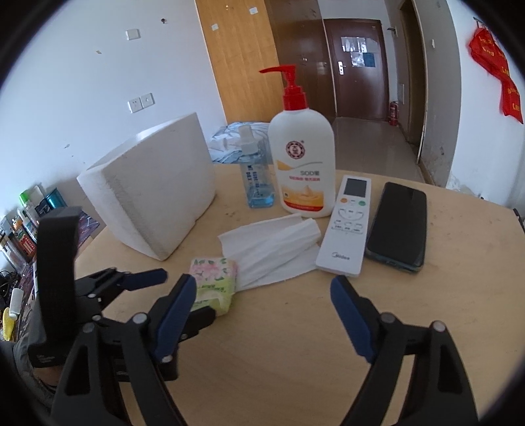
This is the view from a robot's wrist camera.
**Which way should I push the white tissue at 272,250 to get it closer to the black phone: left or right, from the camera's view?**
right

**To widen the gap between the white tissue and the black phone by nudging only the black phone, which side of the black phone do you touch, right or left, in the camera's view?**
left

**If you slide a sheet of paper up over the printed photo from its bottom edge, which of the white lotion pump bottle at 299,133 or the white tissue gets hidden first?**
the white tissue

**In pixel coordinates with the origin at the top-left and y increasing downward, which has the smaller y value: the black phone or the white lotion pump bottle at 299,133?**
the white lotion pump bottle

